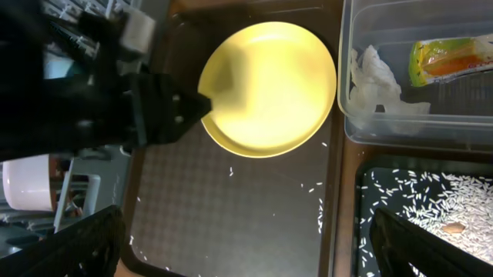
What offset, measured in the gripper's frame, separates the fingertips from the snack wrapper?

0.211 m to the right / 0.037 m up / 0.194 m forward.

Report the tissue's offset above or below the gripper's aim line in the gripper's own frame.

0.013 m up.

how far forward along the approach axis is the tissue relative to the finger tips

0.205 m.

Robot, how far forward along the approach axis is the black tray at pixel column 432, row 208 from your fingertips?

0.128 m.

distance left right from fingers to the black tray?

0.190 m to the right.

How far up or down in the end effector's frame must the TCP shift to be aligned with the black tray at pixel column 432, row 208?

0.099 m down.

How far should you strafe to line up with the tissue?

0.146 m to the right.

